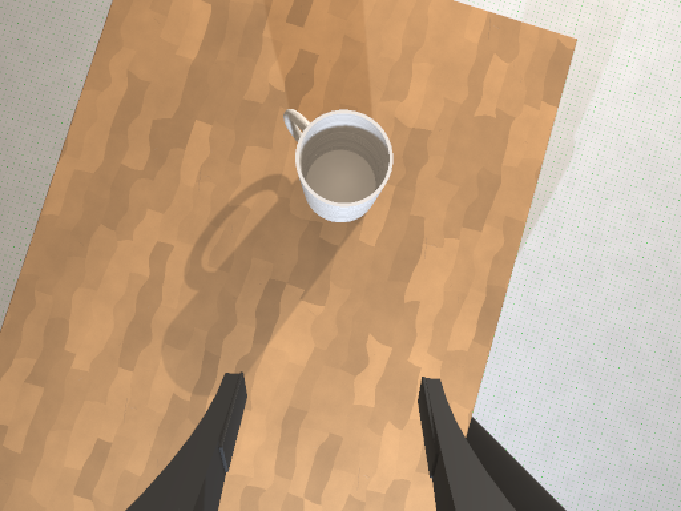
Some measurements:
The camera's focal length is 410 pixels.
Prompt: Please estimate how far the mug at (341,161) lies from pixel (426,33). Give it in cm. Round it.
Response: 18

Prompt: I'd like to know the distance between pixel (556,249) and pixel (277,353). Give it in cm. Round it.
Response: 106

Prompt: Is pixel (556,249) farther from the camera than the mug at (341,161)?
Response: Yes

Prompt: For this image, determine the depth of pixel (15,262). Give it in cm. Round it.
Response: 118

